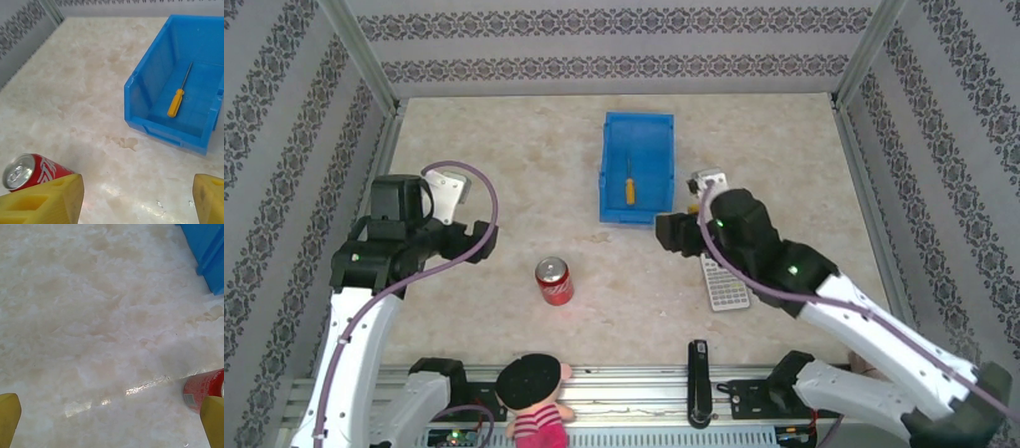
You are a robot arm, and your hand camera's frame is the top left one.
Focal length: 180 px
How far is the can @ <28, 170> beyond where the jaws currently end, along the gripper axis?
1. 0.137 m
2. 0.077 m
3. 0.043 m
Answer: 1. 0.137 m
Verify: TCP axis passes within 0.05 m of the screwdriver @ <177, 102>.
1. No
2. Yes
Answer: 1. No
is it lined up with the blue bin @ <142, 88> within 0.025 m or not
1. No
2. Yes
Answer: 1. No
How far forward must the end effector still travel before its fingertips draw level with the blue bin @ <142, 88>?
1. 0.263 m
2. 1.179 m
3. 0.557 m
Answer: 1. 0.263 m
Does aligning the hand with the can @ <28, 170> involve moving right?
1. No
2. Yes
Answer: 1. No
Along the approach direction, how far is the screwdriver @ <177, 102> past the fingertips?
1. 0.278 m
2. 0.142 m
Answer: 1. 0.278 m
